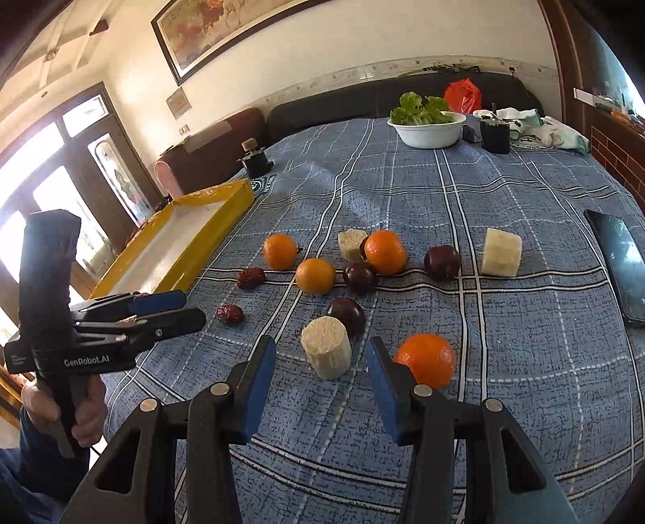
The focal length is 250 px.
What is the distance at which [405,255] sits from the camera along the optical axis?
7.59 inches

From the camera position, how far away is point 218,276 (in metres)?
0.294

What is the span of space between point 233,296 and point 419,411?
0.230 meters

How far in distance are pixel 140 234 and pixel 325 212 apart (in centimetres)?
39.8

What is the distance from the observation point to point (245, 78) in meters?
1.499

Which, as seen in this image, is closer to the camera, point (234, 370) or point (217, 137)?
point (234, 370)

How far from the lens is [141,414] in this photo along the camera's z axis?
0.182ft

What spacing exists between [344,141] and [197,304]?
0.498m

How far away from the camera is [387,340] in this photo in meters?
0.167

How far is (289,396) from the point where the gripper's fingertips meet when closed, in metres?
0.056

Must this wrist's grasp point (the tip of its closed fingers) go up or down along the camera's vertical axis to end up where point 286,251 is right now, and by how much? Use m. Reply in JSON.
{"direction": "up", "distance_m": 0.063}

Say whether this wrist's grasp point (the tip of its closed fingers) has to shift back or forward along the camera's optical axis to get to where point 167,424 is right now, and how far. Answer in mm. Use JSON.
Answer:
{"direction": "back", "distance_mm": 70}

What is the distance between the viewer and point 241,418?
0.066 meters

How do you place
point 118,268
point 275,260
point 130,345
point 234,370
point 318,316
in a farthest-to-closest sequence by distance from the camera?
point 118,268, point 275,260, point 318,316, point 130,345, point 234,370

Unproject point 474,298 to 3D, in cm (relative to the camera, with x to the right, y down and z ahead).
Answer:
(11.9, 1.6, 16.3)

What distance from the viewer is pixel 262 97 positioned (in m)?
1.616

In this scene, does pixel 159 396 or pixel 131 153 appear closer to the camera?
pixel 159 396

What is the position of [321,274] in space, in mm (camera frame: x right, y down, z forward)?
(2, -3, 201)

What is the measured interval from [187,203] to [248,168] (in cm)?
16.7

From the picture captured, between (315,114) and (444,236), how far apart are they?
161.4 centimetres

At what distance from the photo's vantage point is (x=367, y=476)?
102 mm

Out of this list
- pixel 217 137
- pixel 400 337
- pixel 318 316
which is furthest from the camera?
pixel 217 137

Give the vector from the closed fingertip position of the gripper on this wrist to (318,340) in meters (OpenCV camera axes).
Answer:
(-0.002, 0.002, 0.019)

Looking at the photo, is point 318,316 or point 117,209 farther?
point 117,209

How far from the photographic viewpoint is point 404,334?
0.544ft

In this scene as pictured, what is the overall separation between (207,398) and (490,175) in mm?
369

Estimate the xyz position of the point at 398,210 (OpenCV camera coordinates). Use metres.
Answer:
(0.092, -0.078, 0.269)
